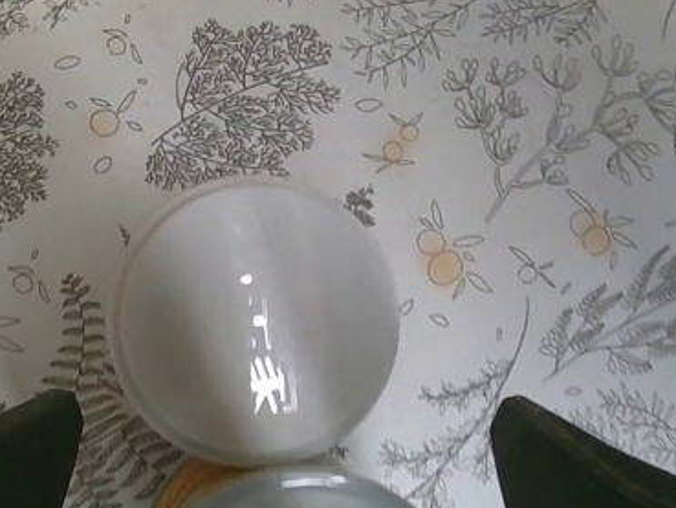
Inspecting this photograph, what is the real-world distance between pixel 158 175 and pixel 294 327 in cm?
9.7

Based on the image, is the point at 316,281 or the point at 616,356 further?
the point at 616,356

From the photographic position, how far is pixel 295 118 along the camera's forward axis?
0.800 ft

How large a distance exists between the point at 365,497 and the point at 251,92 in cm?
14.6

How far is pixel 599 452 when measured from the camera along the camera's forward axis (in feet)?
0.360

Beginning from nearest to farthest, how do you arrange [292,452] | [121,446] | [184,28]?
[292,452] < [121,446] < [184,28]

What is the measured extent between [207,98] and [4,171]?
0.069 meters

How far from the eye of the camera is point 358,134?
248 mm

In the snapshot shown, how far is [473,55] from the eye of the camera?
261 mm

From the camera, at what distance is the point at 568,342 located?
0.831 ft

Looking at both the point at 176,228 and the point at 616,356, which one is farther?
the point at 616,356

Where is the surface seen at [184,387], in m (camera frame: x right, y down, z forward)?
(-0.033, 0.029, 0.151)

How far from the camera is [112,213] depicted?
0.226 m

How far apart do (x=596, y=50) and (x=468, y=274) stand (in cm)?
9.7

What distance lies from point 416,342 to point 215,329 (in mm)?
103

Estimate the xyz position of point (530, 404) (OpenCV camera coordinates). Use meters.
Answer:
(0.037, 0.029, 0.137)

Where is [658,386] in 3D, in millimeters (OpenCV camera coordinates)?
(115, 48, 258)

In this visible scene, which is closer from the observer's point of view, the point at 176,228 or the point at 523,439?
the point at 523,439

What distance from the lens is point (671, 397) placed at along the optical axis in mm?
259

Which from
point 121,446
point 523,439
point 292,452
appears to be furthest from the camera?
point 121,446

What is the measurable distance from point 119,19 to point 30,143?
0.050 metres

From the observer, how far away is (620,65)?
0.273 meters

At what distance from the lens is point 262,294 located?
15.7 cm
